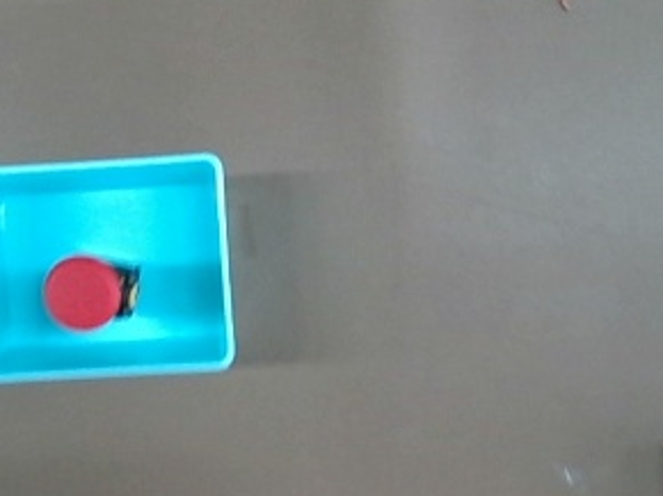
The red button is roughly 39 mm across.
